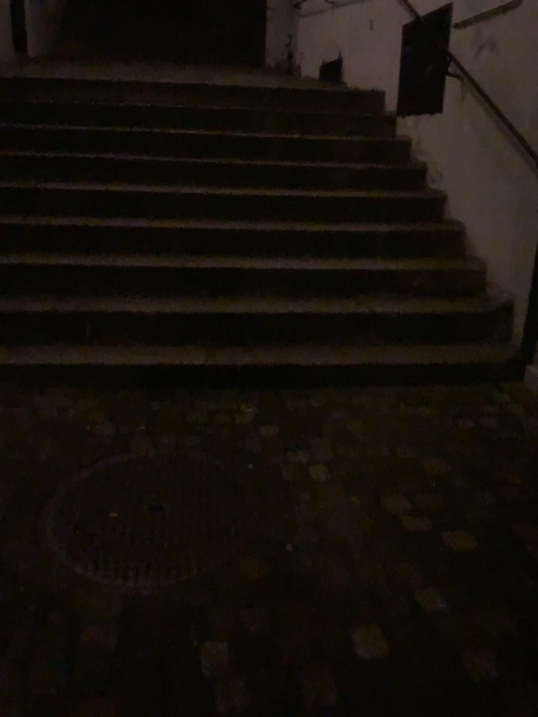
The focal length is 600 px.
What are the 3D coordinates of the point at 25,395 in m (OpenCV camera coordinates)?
(-1.03, 0.19, 2.56)

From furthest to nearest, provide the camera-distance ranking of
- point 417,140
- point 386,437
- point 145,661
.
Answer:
point 417,140, point 386,437, point 145,661

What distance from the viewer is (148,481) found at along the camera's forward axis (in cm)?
214

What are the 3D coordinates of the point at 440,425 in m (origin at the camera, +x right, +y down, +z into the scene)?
(0.71, 0.31, 2.49)

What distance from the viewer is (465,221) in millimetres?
3527

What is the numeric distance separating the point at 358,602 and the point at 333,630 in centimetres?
12

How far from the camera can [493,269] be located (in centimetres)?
327

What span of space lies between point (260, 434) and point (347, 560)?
79 cm

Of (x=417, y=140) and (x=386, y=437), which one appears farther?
(x=417, y=140)

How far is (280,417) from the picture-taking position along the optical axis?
258cm

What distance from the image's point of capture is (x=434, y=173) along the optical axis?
12.8 ft

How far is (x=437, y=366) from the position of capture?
2.89m

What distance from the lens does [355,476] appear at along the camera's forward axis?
217 centimetres

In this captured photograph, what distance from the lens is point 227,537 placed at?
188 cm

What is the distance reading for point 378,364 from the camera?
9.47 feet

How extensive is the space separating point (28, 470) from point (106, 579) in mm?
638

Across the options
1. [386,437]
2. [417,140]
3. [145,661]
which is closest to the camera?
[145,661]

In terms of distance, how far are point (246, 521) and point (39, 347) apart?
1.43 meters

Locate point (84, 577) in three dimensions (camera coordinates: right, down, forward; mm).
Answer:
(-516, 635, 1691)

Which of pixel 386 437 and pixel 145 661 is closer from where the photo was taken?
pixel 145 661

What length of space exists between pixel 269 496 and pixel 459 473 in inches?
27.3

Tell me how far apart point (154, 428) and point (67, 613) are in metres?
0.97
